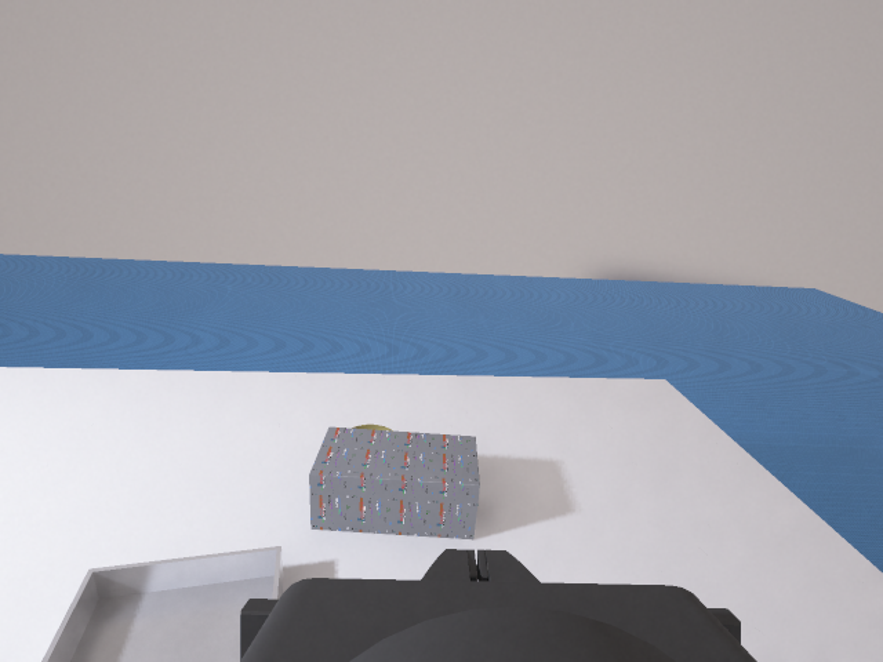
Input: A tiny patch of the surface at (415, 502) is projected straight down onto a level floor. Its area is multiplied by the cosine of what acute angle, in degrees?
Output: 90 degrees
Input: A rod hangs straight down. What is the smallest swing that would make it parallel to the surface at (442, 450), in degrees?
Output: 90 degrees
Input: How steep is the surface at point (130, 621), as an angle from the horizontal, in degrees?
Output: 0 degrees
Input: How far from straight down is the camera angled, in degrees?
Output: 69 degrees
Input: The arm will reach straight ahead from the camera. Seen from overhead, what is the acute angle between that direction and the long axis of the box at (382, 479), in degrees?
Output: 89 degrees
